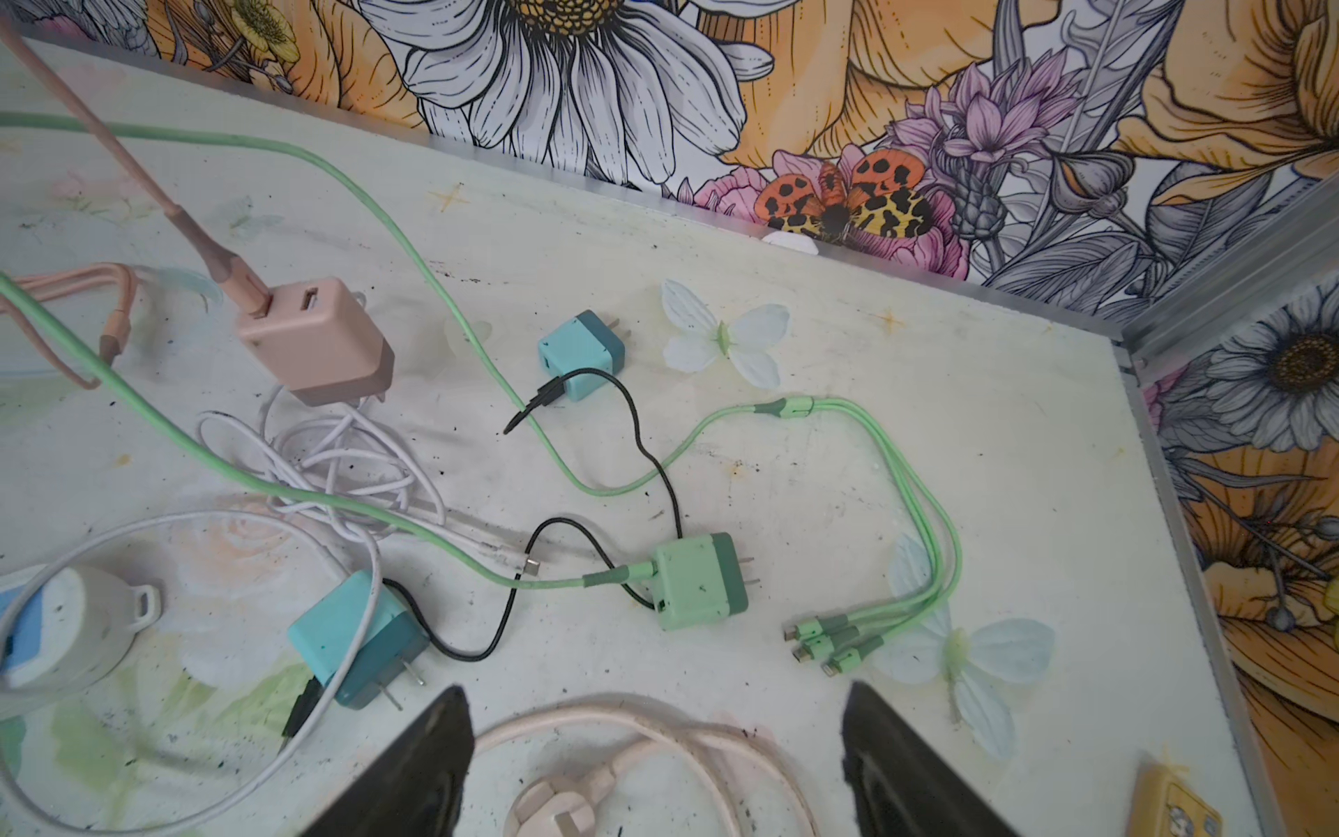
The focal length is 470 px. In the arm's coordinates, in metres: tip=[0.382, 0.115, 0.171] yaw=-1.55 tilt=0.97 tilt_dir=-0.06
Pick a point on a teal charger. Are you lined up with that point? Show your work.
Teal charger: pixel (323, 632)
Where the gripper would land if lowered vertically: (616, 713)
Gap right in the image ≈ -0.135 m
Gap up in the image ≈ 0.031 m
Image right, in the arm's axes = (cos(yaw), sin(yaw)) = (cos(-1.55), sin(-1.55)) = (0.021, -1.000)
Image up, in the arm's axes = (-sin(yaw), cos(yaw)) = (1.000, 0.021)
Move = gap right × image right + gap up × image up = -0.135 × (0.021, -1.000) + 0.031 × (1.000, 0.021) = (0.028, 0.136) m
New position = tip + move = (0.382, 0.115) + (0.028, 0.136) = (0.410, 0.251) m
Distance to move = √(0.028² + 0.136²) = 0.139 m
Lined up (within 0.02 m)? 0.139 ≥ 0.02, so no
